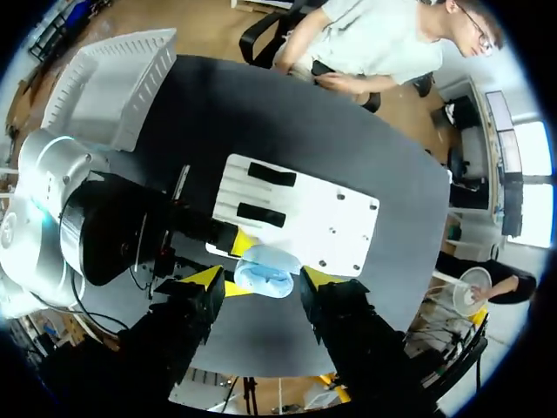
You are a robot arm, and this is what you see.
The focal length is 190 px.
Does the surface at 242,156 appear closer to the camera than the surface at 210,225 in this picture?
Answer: no
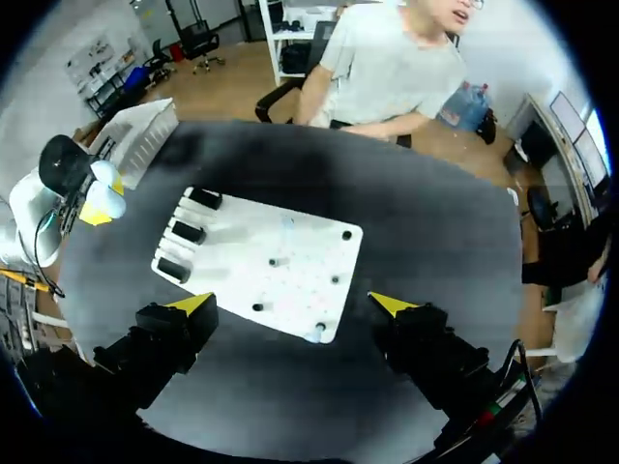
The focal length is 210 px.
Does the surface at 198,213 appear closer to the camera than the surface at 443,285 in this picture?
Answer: no
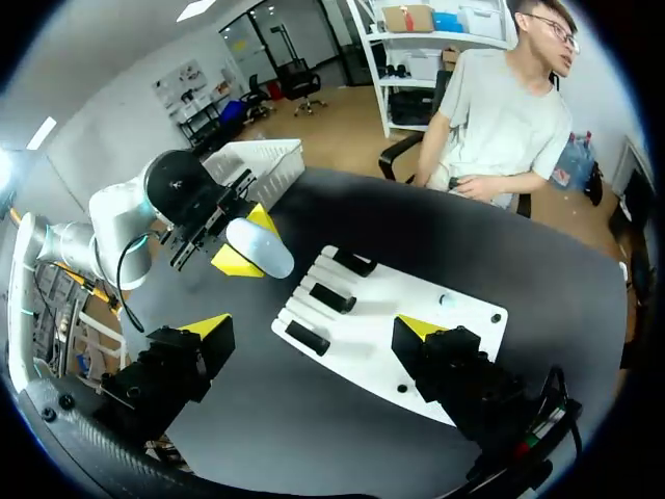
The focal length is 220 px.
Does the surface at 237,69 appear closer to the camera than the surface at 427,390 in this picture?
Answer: no
